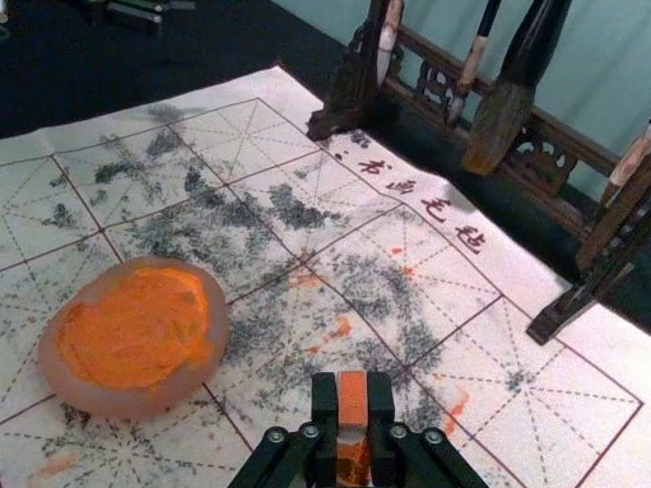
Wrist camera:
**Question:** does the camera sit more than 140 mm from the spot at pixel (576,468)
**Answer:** yes

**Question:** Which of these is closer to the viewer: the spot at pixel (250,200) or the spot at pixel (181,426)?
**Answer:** I'd say the spot at pixel (181,426).

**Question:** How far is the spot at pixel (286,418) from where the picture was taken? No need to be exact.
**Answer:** 265 mm from the camera.

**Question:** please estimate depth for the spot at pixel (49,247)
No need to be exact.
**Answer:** Somewhere near 328 mm.

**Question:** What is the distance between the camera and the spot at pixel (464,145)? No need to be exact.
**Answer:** 374 mm from the camera.

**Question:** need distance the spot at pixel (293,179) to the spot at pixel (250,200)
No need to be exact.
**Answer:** ~45 mm

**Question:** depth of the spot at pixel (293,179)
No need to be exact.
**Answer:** 409 mm or so.

